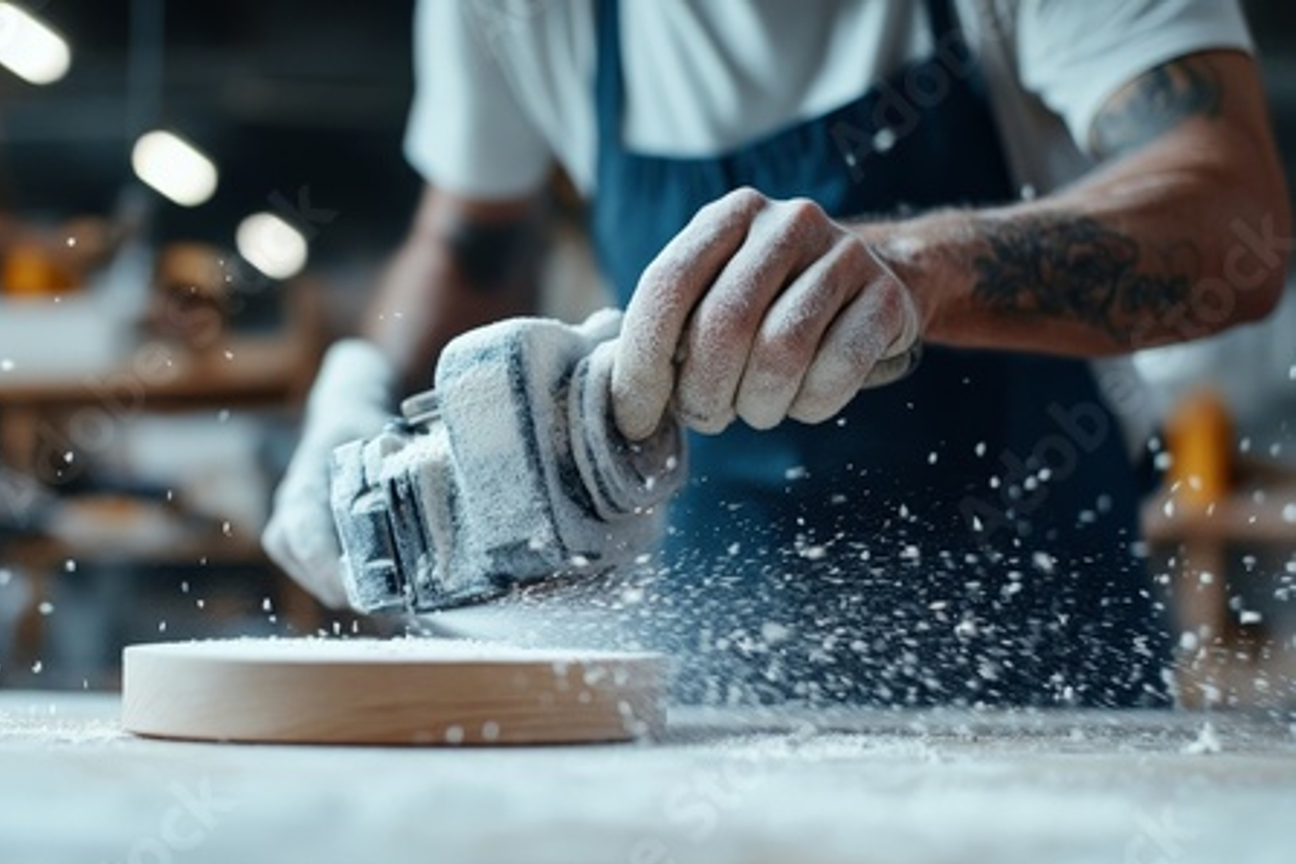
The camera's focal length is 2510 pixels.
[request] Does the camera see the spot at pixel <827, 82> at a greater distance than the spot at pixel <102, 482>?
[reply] nope
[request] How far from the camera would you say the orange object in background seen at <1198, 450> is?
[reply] It's roughly 4.30 m from the lens.
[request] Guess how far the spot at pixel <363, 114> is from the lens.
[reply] Around 4.97 m.
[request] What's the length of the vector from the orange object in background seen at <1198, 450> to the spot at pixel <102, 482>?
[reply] Around 1.91 m, point to point.
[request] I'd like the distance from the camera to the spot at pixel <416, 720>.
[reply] Its depth is about 1.98 m.
